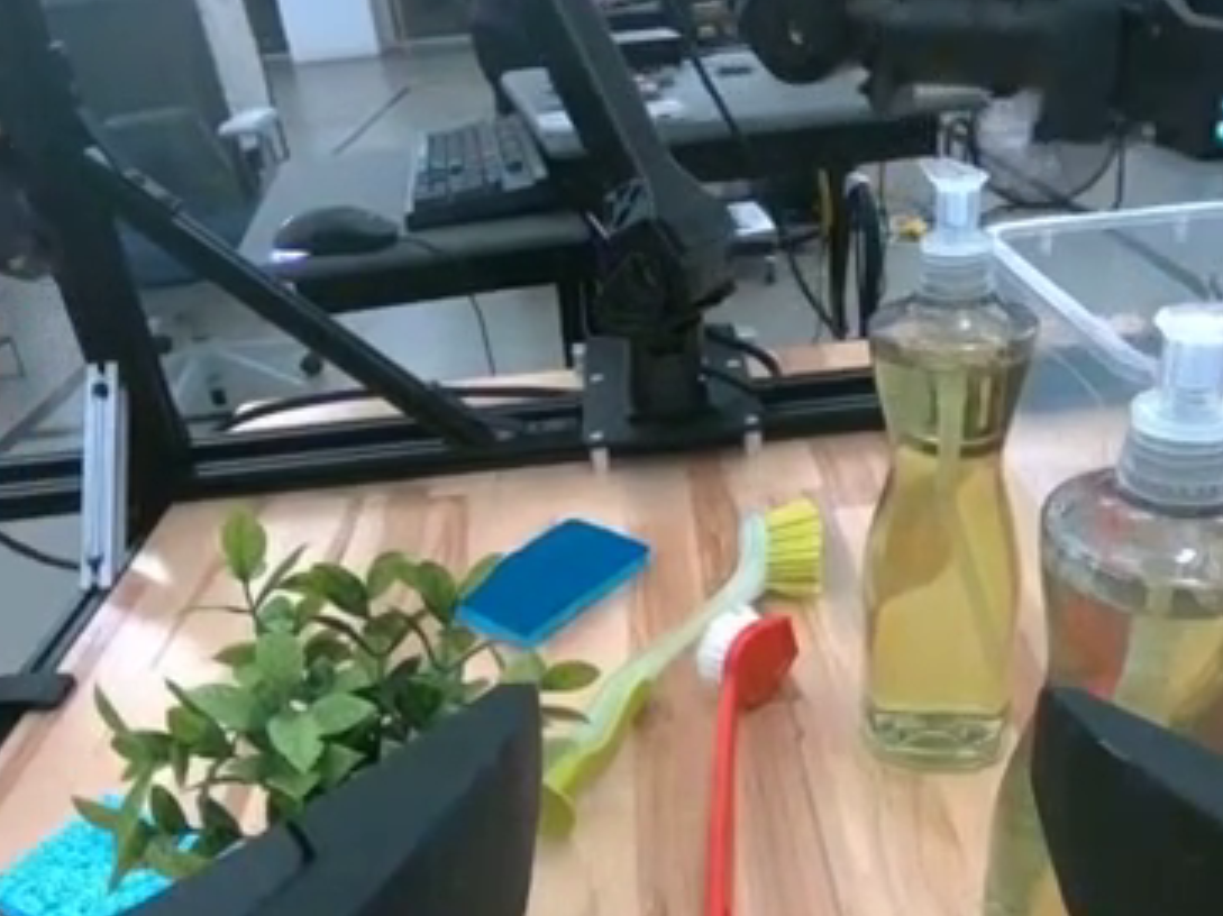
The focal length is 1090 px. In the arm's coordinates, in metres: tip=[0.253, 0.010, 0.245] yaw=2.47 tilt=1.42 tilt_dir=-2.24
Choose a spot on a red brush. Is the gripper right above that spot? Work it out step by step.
Red brush: at (746, 644)
Where the gripper would land: below the image
Gap right in the image ≈ 0.003 m
Gap up in the image ≈ 0.350 m
Image right, in the arm's axes = (cos(yaw), sin(yaw)) = (cos(2.47), sin(2.47)) = (-0.783, 0.622)
Image up, in the arm's axes = (-sin(yaw), cos(yaw)) = (-0.622, -0.783)
Move = gap right · image right + gap up · image up = 0.003 · (-0.783, 0.622) + 0.350 · (-0.622, -0.783) = (-0.220, -0.272) m
Goal = tip + move = (0.253, 0.010) + (-0.220, -0.272) = (0.033, -0.262) m
Distance to move = √((-0.220)² + (-0.272)²) = 0.350 m
Lined up (within 0.02 m)? 0.350 ≥ 0.02, so no
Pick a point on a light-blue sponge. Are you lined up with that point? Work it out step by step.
Light-blue sponge: at (52, 897)
Where the gripper would land: below the image
Gap right in the image ≈ -0.288 m
Gap up in the image ≈ 0.230 m
Image right, in the arm's axes = (cos(yaw), sin(yaw)) = (cos(2.47), sin(2.47)) = (-0.783, 0.622)
Image up, in the arm's axes = (-sin(yaw), cos(yaw)) = (-0.622, -0.783)
Move = gap right · image right + gap up · image up = -0.288 · (-0.783, 0.622) + 0.230 · (-0.622, -0.783) = (0.082, -0.359) m
Goal = tip + move = (0.253, 0.010) + (0.082, -0.359) = (0.335, -0.349) m
Distance to move = √(0.082² + (-0.359)²) = 0.368 m
Lined up (within 0.02 m)? 0.368 ≥ 0.02, so no
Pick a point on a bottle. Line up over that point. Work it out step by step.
Bottle: at (948, 335)
Where the gripper would land: below the image
Gap right in the image ≈ 0.079 m
Gap up in the image ≈ 0.285 m
Image right, in the arm's axes = (cos(yaw), sin(yaw)) = (cos(2.47), sin(2.47)) = (-0.783, 0.622)
Image up, in the arm's axes = (-sin(yaw), cos(yaw)) = (-0.622, -0.783)
Move = gap right · image right + gap up · image up = 0.079 · (-0.783, 0.622) + 0.285 · (-0.622, -0.783) = (-0.239, -0.174) m
Goal = tip + move = (0.253, 0.010) + (-0.239, -0.174) = (0.014, -0.164) m
Distance to move = √((-0.239)² + (-0.174)²) = 0.296 m
Lined up before the move (within 0.02 m)? 0.296 ≥ 0.02, so no
